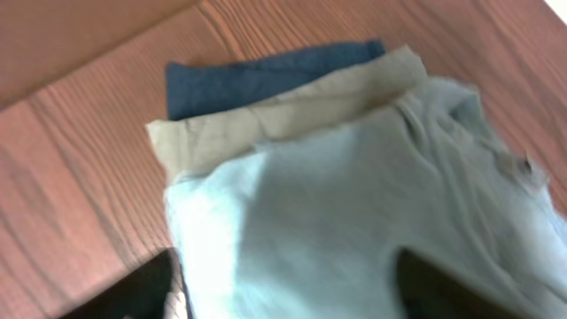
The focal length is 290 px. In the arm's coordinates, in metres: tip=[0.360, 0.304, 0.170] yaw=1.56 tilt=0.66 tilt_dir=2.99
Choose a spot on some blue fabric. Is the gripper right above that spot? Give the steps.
Blue fabric: pixel (209, 89)
Where the gripper would land: (266, 235)
Gap right in the picture ≈ -0.055 m
Gap up in the picture ≈ 0.133 m
Picture right, in the arm's axes = (cos(yaw), sin(yaw)) = (cos(1.56), sin(1.56)) = (0.011, 1.000)
Picture up, in the arm's axes = (-sin(yaw), cos(yaw)) = (-1.000, 0.011)
Move = gap right × picture right + gap up × picture up = -0.055 × (0.011, 1.000) + 0.133 × (-1.000, 0.011) = (-0.134, -0.054) m
Target = tip + move = (0.360, 0.304) + (-0.134, -0.054) = (0.226, 0.250) m
Distance to move = √((-0.134)² + (-0.054)²) = 0.144 m
Lined up (within 0.02 m)? 0.144 ≥ 0.02, so no
